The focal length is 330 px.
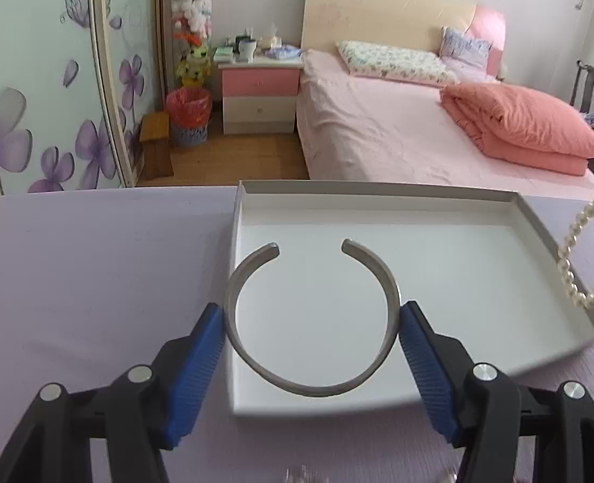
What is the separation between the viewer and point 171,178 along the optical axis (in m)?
1.56

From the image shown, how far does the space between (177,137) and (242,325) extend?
1723mm

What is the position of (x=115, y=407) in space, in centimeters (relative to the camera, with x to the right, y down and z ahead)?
(-4.1, 3.7, 5.9)

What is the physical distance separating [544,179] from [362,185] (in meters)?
1.20

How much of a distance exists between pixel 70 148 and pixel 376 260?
118.1 centimetres

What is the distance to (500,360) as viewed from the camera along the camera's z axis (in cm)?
21.9

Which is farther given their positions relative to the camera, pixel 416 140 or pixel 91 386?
pixel 416 140

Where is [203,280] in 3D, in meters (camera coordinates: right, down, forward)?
(-0.077, 0.033, 0.263)

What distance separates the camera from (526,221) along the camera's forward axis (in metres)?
0.31

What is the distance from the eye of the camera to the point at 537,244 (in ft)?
0.96

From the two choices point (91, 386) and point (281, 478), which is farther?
point (91, 386)

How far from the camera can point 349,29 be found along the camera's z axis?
5.626 ft

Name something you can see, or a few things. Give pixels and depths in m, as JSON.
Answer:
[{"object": "silver cuff", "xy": [312, 315], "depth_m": 0.247}, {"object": "tray", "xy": [502, 279], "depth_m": 0.280}]

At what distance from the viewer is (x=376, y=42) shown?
1.78 m

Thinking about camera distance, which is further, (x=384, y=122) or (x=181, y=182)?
(x=181, y=182)

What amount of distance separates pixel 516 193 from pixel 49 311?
0.51 meters

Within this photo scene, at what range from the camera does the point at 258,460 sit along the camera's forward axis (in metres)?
0.17

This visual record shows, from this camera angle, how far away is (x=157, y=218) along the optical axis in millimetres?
309
